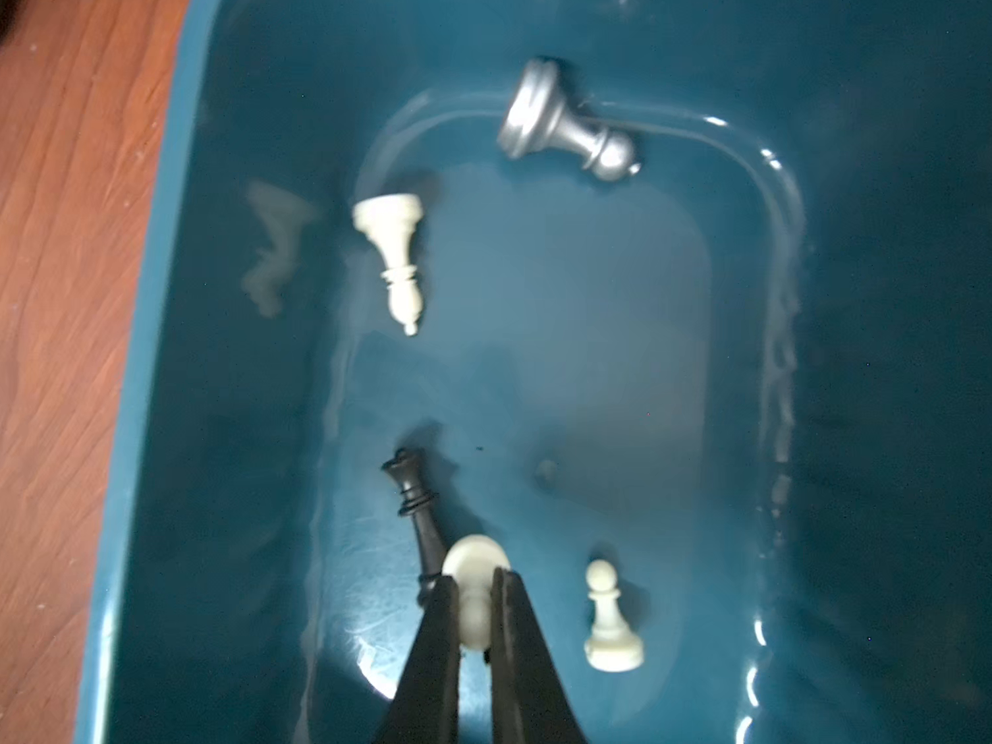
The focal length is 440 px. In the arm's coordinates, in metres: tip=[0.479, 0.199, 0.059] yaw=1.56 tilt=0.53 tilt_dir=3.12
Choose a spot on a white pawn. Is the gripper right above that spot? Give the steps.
White pawn: pixel (614, 646)
Spot straight below the gripper: (488, 538)
Gap right in the picture ≈ 0.036 m
Gap up in the picture ≈ -0.025 m
Picture right, in the arm's axes = (cos(yaw), sin(yaw)) = (cos(1.56), sin(1.56)) = (0.011, 1.000)
Picture up, in the arm's axes = (-sin(yaw), cos(yaw)) = (-1.000, 0.011)
Move = gap right * picture right + gap up * picture up = 0.036 * (0.011, 1.000) + (-0.025) * (-1.000, 0.011) = (0.025, 0.036) m
New position = tip + move = (0.479, 0.199) + (0.025, 0.036) = (0.504, 0.235) m
Distance to move = sqrt(0.025^2 + 0.036^2) = 0.044 m
Lined up (within 0.02 m)? 0.044 >= 0.02, so no
